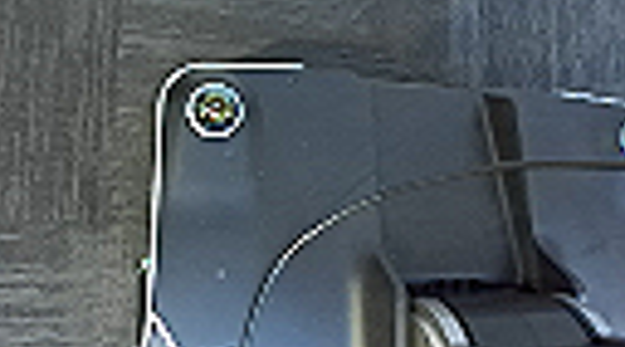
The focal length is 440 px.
Prompt: Compute the depth of point (402, 178) in camera coordinates. No need to be exact. Don't use digits.
Response: Fifty-two centimetres

Prompt: If you measured straight from point (192, 46) to point (402, 178) with a ruler, what would you get? No need to be exact. Don't use digits.
Response: Forty-one centimetres

Prompt: At what distance from the camera does point (192, 46) appear? No need to be exact. Don't use digits.
Response: Seventy centimetres

Prompt: So how far away from us is point (495, 12) in this picture? No need to be exact. Don't use digits.
Response: Ninety centimetres

